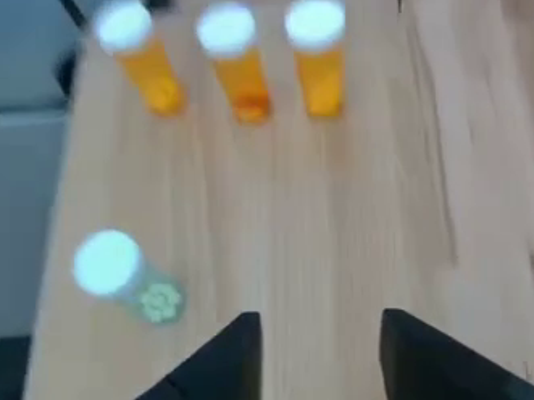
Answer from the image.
Seen from the camera, which direction should I sweep my arm to get from the white cap seen at x=317, y=15 over to the orange medicine bottle seen at x=126, y=36: right or left?
left
Suppose the white-capped teal bottle seen at x=115, y=273 is moved to where the white cap seen at x=317, y=15 now sits. Which way does it go in the image, right or left?
right
Suppose a robot must pull the white-capped teal bottle seen at x=115, y=273, not push it, so it lines up with the image centre. Which side of the white-capped teal bottle seen at x=115, y=273 should the gripper hold, right or left?
right
